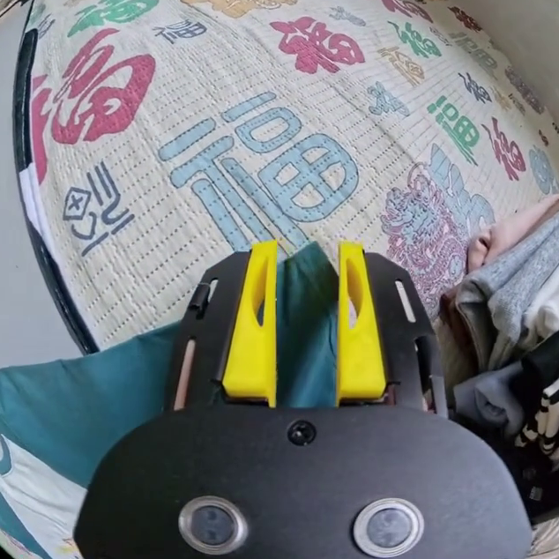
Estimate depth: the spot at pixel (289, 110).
~0.281 m
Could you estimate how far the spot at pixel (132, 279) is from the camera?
~0.234 m
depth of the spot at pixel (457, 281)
~0.292 m
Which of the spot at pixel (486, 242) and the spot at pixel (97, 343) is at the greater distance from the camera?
The spot at pixel (486, 242)
